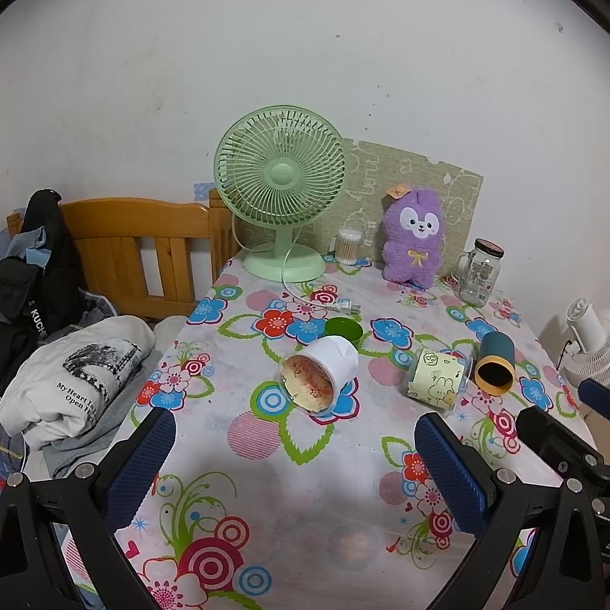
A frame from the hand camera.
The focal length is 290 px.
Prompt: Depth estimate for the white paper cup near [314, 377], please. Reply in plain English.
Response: Approximately 340 millimeters.

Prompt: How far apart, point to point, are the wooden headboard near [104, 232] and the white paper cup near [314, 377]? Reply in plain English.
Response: Best guess: 727 millimeters.

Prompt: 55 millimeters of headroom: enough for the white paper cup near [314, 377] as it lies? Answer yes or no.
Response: no

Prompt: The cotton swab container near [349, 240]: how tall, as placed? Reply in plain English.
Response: It stands 75 millimeters high.

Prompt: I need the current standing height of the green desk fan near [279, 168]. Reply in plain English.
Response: I'd say 308 millimeters.

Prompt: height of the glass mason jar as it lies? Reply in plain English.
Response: I'd say 140 millimeters.

